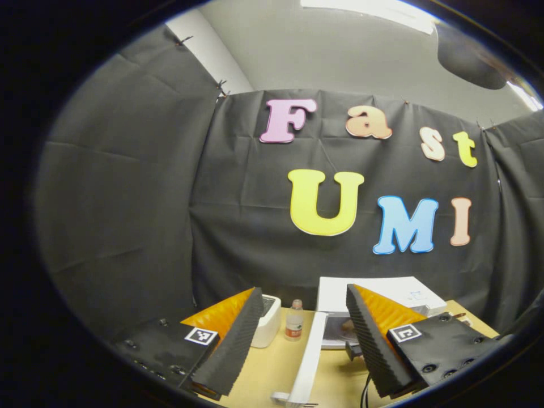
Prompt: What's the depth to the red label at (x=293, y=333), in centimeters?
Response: Roughly 48 centimeters.

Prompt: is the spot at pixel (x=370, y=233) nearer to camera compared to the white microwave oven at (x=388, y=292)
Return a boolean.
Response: false

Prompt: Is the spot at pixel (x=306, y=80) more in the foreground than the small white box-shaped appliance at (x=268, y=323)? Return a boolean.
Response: false

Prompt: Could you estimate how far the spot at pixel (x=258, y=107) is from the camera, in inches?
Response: I'd estimate 37 inches.

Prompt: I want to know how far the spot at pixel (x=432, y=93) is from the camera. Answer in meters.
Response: Depth: 1.17 meters.

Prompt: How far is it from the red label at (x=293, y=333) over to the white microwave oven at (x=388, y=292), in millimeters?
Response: About 377 millimeters.

